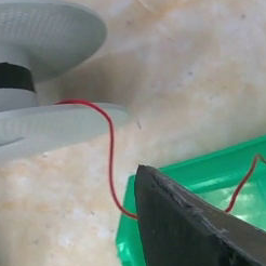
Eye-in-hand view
Question: how about pixel <21, 165>, is it farther than 20 cm from the camera
a. No
b. Yes
Answer: b

Question: Need to know if pixel <254, 184> is further from the camera than pixel <184, 237>.
a. No
b. Yes
Answer: b

Question: How far off is pixel <254, 184> from pixel <188, 19>?
a. 20 cm
b. 13 cm
Answer: b

Question: Between pixel <168, 239> and pixel <123, 67>, which is nearer the lens?
a. pixel <123, 67>
b. pixel <168, 239>
Answer: b

Question: What depth does the camera see pixel <188, 19> at?
a. 21 cm
b. 37 cm
Answer: b

Question: please estimate depth for pixel <53, 60>
a. 63 cm
b. 36 cm
Answer: b

